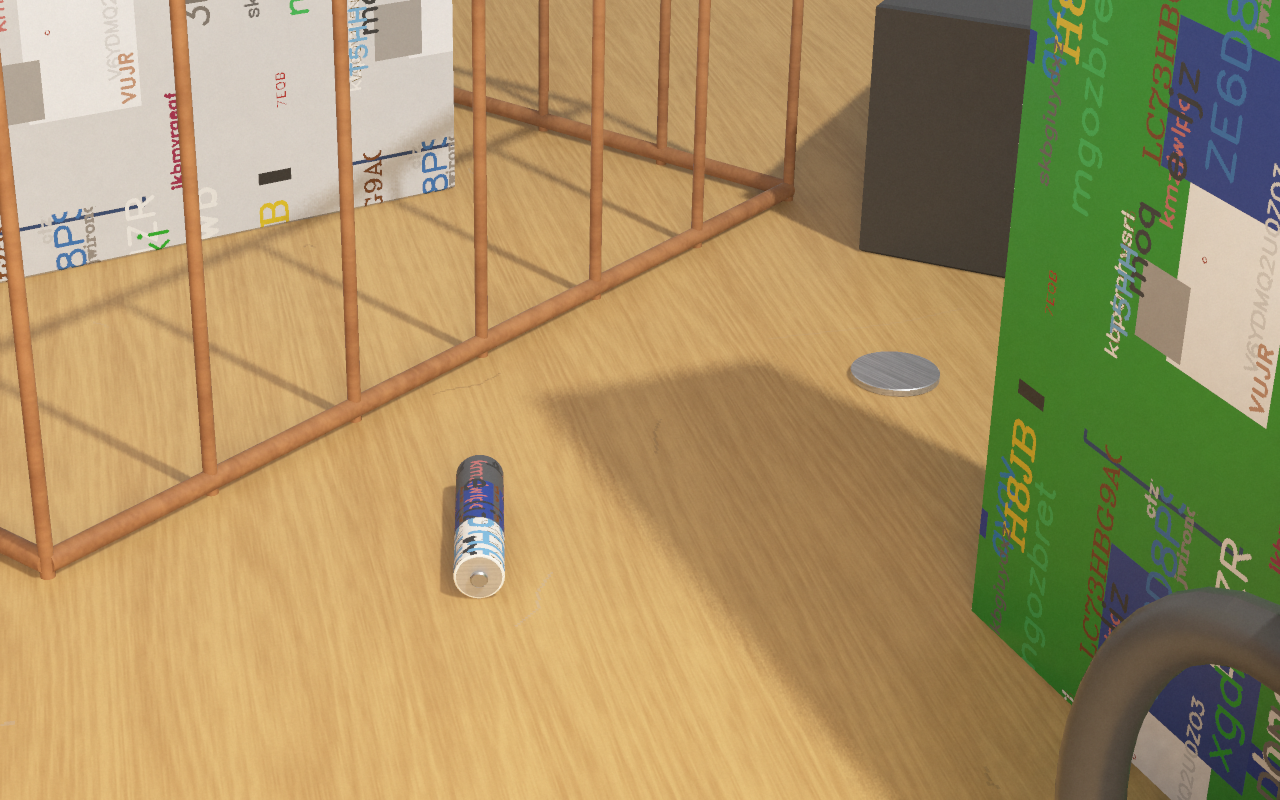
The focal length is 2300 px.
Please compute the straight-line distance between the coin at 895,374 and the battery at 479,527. Approx. 136 millimetres
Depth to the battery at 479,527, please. Approx. 477 millimetres
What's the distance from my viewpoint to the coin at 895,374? Approx. 567 millimetres
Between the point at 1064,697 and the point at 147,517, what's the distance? Approx. 196 millimetres
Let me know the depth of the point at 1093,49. Approx. 398 millimetres
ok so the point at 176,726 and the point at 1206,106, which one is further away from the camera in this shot The point at 176,726
